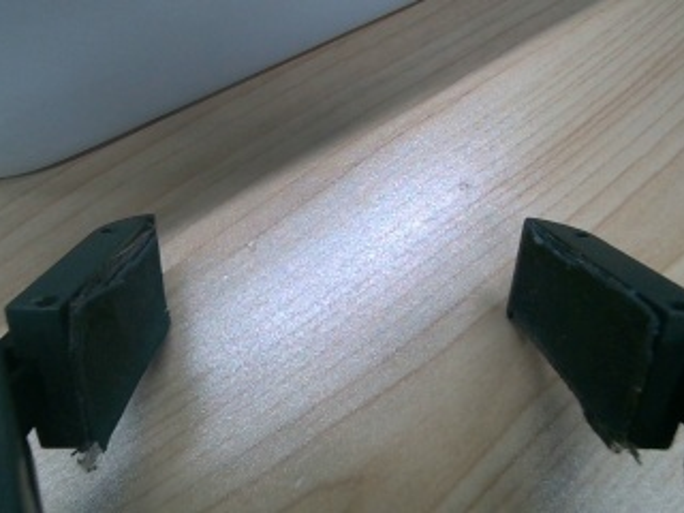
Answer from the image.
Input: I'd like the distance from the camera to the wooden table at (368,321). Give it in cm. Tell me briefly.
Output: Along the camera's viewing axis, the wooden table at (368,321) is 10.6 cm out.
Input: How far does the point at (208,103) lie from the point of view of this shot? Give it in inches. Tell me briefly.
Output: The depth of the point at (208,103) is 5.0 in.
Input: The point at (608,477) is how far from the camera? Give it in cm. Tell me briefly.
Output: The estimated depth of the point at (608,477) from the camera is 9.6 cm.
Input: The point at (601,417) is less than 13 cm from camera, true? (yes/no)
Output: yes
